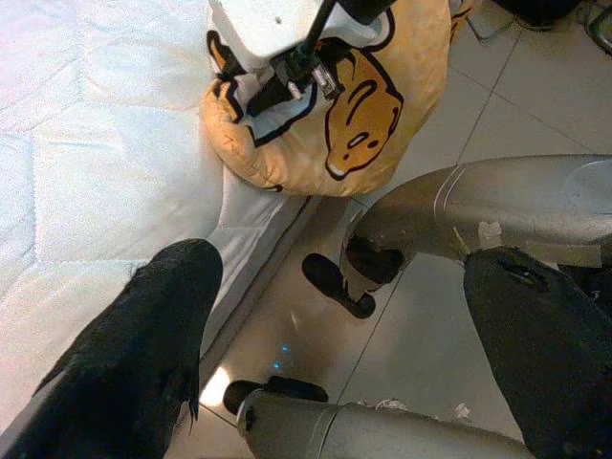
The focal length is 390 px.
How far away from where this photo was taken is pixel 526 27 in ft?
3.646

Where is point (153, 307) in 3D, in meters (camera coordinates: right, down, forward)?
(-0.027, 0.013, 0.067)

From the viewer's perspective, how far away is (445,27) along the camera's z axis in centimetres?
37.7

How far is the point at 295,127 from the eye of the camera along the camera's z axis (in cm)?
32.7

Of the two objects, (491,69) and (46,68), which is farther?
(491,69)

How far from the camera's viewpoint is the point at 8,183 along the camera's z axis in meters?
0.235

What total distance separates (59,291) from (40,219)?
0.149 feet

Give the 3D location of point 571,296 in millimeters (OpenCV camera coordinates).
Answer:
(48, 11, 71)

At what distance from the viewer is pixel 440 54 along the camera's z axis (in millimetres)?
390

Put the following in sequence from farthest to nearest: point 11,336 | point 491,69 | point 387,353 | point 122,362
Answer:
1. point 491,69
2. point 387,353
3. point 11,336
4. point 122,362

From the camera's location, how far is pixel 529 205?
287mm

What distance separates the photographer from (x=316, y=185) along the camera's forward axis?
375mm

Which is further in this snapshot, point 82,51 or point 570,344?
point 82,51

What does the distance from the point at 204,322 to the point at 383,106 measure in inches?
14.12

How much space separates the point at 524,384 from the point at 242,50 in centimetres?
17.9

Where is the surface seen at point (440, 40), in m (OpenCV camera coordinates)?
(0.131, -0.193, 0.381)

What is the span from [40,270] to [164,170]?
96mm

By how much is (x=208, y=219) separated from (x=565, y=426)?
257mm

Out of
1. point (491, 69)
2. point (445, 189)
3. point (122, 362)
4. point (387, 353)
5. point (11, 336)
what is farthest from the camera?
point (491, 69)

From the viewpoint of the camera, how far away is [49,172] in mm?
242

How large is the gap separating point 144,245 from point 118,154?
63 mm

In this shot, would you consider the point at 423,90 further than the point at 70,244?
Yes

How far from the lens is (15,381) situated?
22.1cm
